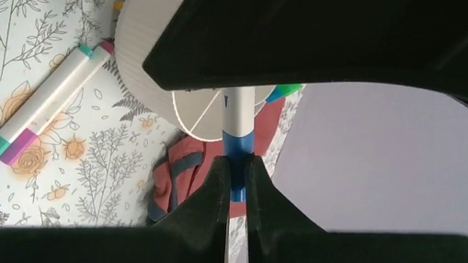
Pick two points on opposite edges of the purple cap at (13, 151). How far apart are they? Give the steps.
Physical size ≈ 2.9 cm
Edge pixels: (4, 162), (31, 132)
Size in pixels = √((31 - 4)² + (162 - 132)²) = 40 px
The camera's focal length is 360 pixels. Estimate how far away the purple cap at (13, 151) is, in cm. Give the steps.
Distance = focal length · physical size / size in pixels = 360 · 2.9 / 40 = 26.1 cm
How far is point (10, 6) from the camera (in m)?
0.241
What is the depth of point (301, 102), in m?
0.703
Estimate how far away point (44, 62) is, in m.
0.274
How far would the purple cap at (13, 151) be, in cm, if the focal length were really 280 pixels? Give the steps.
Distance = focal length · physical size / size in pixels = 280 · 2.9 / 40 = 20.3 cm
